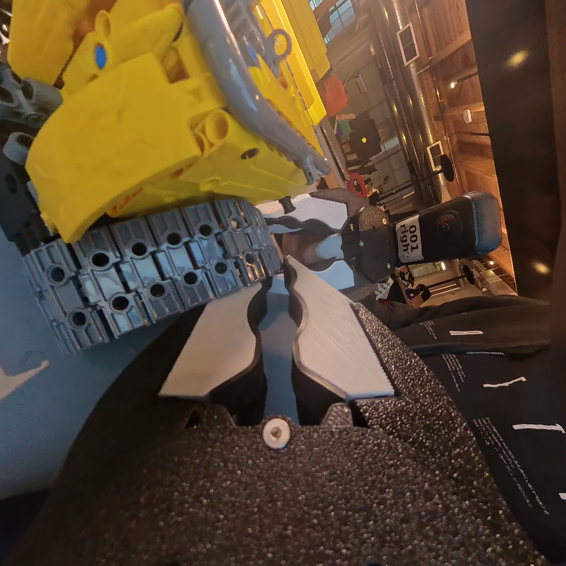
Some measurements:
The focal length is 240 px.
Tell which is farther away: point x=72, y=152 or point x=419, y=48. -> Point x=419, y=48.
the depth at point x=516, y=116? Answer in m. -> 2.91 metres.
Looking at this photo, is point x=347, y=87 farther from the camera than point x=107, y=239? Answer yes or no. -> Yes.
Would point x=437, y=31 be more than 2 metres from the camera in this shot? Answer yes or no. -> Yes.
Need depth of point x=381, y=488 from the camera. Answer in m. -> 0.04 metres.
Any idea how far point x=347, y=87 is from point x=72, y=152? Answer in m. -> 5.86 metres.
